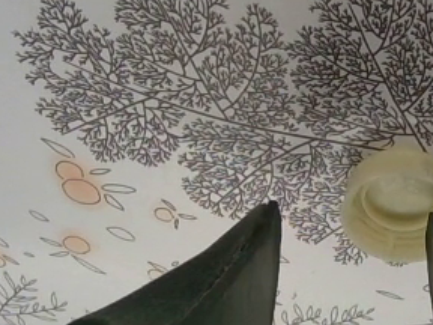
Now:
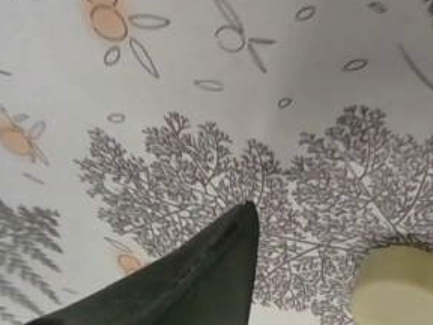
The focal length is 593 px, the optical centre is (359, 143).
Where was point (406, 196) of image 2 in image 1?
[423, 75]
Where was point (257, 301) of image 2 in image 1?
[226, 213]
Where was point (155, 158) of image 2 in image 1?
[125, 29]
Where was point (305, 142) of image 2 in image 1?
[318, 7]
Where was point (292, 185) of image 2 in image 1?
[292, 64]
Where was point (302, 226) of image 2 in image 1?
[296, 115]
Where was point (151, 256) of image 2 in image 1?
[99, 161]
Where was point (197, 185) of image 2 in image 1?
[174, 65]
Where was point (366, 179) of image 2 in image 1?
[381, 55]
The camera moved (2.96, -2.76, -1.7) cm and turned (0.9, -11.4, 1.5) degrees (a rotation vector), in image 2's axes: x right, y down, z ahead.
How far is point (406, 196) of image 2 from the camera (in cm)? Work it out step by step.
Same point in image 1: (423, 75)
Lens distortion: small
Without the rotation = (423, 75) rotated by (-0.9, 11.4, -1.5) degrees = (545, 78)
Disparity in x = 545 - 406 = 139 px
Pixels from centre = 545 - 359 = 186 px
Depth = (focal length * move right - pixels from centre * move ahead) / disparity = (593 * 2.96 - 186 * (-1.7)) / 139 = (1755.28 - (-316.2)) / 139 = 2071.48 / 139 = 14.9 cm
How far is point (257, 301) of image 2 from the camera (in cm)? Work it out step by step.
Same point in image 1: (226, 213)
Lens distortion: small
Without the rotation = (226, 213) rotated by (-0.9, 11.4, -1.5) degrees = (348, 223)
Disparity in x = 348 - 257 = 91 px
Pixels from centre = 348 - 359 = -11 px
Depth = (focal length * move right - pixels from centre * move ahead) / disparity = (593 * 2.96 - (-11) * (-1.7)) / 91 = (1755.28 - 18.7) / 91 = 1736.58 / 91 = 19.1 cm
